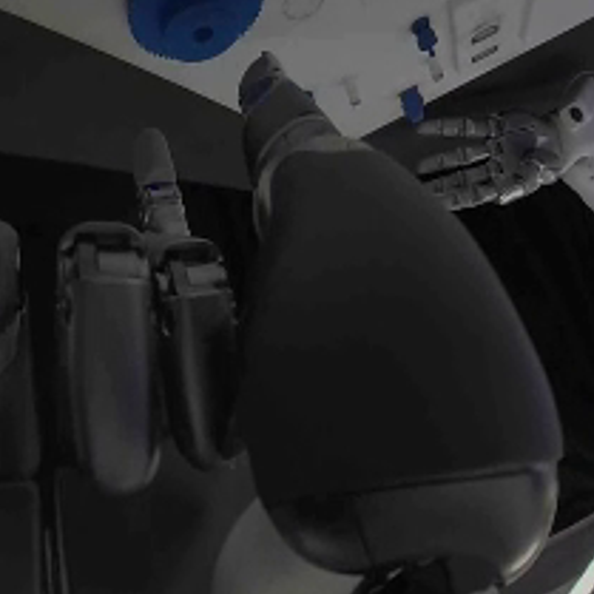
Comparing the surface at column 351, row 32 and the surface at column 72, row 1, the more distant object is the surface at column 351, row 32.
Comparing the surface at column 353, row 109 and the surface at column 331, row 75, the more distant object is the surface at column 353, row 109.
Comparing the surface at column 547, row 44 and the surface at column 169, row 115, the more distant object is the surface at column 547, row 44.
From the viewpoint of this photo, the surface at column 589, row 103 is 13.9 inches away.
